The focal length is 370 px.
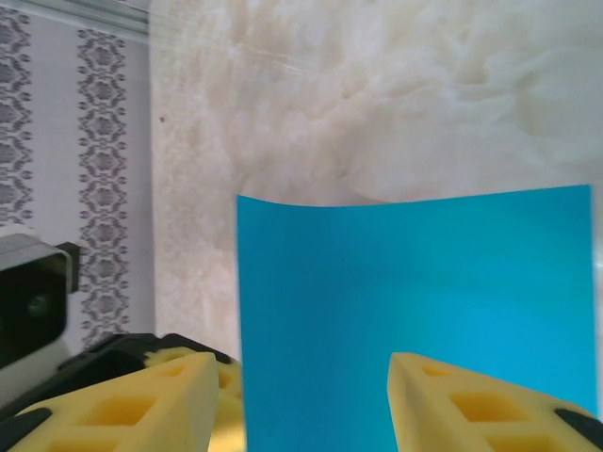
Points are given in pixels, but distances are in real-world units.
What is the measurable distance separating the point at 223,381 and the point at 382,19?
192 millimetres

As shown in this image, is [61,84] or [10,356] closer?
[10,356]

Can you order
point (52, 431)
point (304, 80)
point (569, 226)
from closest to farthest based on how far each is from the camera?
point (52, 431)
point (569, 226)
point (304, 80)

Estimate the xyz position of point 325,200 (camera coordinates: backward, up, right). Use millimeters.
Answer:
(-230, 19, 15)

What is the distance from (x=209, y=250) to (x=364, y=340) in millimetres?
243

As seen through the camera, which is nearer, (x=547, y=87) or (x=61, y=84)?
(x=547, y=87)

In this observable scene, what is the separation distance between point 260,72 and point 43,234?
1.554 ft

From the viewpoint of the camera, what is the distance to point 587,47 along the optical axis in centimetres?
11.7

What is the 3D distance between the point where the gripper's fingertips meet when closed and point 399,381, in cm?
2.4

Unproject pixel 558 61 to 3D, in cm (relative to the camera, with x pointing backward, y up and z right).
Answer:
(-12.4, 5.7, 8.7)

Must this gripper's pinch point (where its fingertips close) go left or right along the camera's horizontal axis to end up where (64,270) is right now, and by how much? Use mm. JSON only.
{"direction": "left", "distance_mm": 87}

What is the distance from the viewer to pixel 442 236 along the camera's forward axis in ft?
0.530

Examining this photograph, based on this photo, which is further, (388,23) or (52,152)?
(52,152)

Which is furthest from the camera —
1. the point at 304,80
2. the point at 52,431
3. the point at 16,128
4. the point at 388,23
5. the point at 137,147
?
the point at 137,147

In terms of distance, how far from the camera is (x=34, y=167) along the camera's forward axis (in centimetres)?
56.7

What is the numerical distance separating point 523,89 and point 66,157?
653mm

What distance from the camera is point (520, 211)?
0.441 feet

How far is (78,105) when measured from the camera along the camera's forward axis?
0.605m

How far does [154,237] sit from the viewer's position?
60.7 cm

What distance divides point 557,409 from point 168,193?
539mm

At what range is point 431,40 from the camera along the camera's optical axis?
6.49 inches

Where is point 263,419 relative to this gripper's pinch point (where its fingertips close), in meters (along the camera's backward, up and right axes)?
(-0.052, -0.039, -0.016)

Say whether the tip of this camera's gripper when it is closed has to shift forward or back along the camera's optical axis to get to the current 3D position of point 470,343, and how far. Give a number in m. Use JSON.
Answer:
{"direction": "forward", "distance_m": 0.058}

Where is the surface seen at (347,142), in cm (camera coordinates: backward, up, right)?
(-21.3, 5.0, 2.6)

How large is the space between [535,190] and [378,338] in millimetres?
103

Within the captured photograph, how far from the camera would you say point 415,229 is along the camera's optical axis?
6.83 inches

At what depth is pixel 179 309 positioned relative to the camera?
492mm
